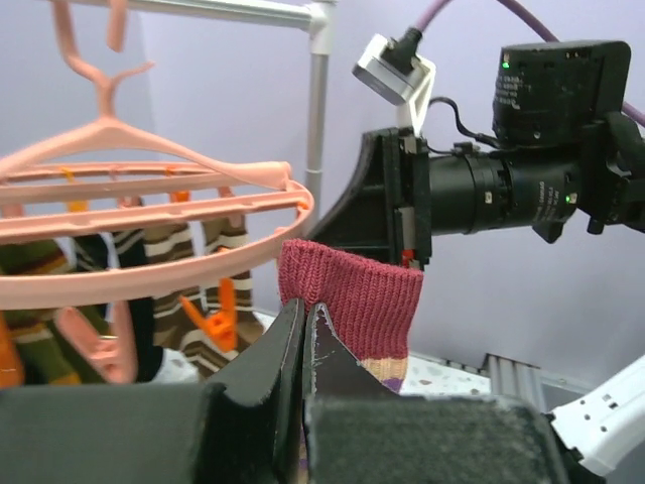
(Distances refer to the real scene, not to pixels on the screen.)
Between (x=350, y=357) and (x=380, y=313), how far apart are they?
0.073 meters

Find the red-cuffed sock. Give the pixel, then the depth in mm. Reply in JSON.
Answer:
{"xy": [353, 296], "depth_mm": 156}

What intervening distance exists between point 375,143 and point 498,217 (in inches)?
3.87

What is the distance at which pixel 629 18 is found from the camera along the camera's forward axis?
490 mm

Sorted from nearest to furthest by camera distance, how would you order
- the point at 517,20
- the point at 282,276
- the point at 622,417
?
the point at 282,276 < the point at 622,417 < the point at 517,20

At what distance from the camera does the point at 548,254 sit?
65.0cm

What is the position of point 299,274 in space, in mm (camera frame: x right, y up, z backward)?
(-11, -11, -144)

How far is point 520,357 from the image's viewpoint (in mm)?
751

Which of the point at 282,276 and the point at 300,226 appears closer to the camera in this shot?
the point at 282,276

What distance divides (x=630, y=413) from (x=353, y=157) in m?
0.511

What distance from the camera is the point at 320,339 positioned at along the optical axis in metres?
0.102

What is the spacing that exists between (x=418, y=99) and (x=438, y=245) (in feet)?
1.579

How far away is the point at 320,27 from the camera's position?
1.338ft

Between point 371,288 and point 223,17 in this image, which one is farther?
point 223,17

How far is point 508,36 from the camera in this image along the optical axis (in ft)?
1.767

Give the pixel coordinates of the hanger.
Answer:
(152,266)

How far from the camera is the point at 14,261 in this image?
0.395 meters

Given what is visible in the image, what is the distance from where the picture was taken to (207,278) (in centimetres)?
22.2

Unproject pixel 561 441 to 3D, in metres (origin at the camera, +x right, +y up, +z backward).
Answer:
(0.260, -0.219, -0.434)
